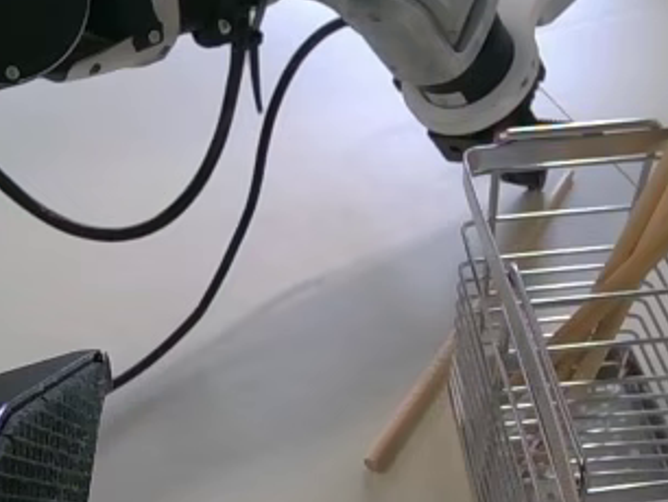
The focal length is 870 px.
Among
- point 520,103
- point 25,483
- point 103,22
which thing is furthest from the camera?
point 520,103

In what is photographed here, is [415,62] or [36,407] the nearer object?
[36,407]

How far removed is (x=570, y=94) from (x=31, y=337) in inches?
14.89

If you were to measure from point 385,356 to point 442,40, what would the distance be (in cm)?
15.0

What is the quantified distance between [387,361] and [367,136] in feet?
0.605

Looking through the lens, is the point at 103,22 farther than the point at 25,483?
Yes

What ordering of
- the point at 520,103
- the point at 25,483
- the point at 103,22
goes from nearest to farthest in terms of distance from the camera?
the point at 25,483
the point at 103,22
the point at 520,103

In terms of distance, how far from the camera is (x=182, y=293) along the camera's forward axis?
1.508 ft

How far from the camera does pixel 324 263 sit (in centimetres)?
47.3

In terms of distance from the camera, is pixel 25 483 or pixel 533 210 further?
pixel 533 210

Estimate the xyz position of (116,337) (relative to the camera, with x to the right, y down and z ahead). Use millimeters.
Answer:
(-112, 45, 437)

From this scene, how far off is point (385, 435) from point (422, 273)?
11.0 centimetres

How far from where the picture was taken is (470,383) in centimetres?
36.7

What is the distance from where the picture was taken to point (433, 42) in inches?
14.50

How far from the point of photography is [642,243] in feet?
1.018

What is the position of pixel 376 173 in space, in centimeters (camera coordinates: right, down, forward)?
(2.5, -4.6, 52.9)

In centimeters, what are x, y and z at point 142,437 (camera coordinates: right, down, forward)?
(-8.8, 8.6, 39.0)

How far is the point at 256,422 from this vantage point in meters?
0.395

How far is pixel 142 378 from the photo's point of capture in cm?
41.6

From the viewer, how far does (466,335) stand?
1.172ft

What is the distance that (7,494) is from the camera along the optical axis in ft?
0.226

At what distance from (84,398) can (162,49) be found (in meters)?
0.245

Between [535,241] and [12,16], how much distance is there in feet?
1.007
